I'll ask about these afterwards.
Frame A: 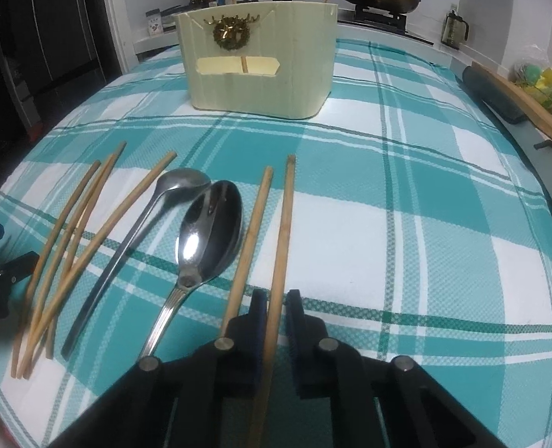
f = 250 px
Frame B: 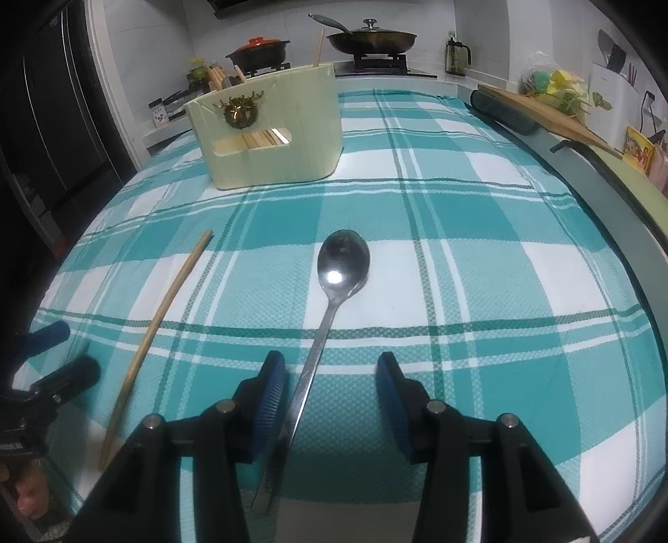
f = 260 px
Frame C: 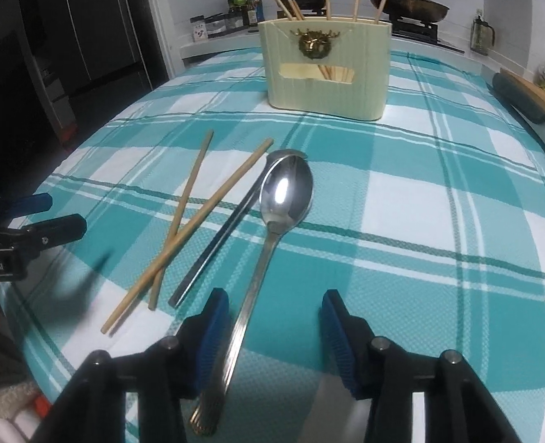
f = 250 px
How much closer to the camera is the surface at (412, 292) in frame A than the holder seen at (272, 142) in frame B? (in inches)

4.3 in

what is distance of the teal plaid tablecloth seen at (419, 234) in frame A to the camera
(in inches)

5.8 in

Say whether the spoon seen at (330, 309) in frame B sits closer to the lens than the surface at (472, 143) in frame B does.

yep

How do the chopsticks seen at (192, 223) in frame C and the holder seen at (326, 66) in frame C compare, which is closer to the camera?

the chopsticks

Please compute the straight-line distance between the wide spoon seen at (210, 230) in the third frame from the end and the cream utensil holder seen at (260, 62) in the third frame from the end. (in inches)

6.7 in

